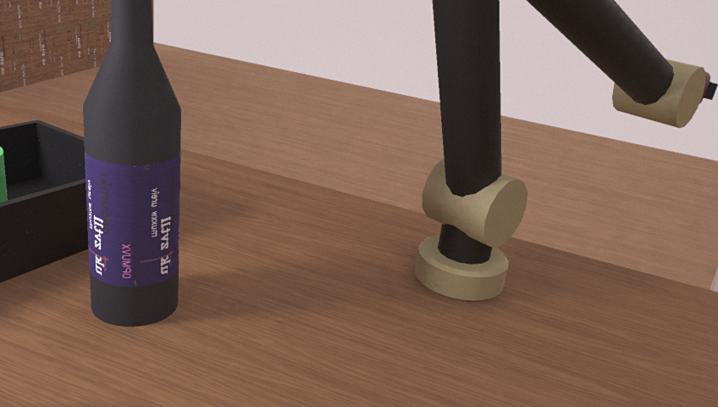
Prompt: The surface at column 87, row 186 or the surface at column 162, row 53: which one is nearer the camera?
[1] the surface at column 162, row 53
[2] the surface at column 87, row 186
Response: 2

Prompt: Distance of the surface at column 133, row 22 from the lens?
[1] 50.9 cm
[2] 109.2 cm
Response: 1

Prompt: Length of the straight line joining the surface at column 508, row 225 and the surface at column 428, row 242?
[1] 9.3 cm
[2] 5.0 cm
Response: 1

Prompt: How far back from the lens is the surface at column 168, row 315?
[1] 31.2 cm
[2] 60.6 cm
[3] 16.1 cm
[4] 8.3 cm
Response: 2

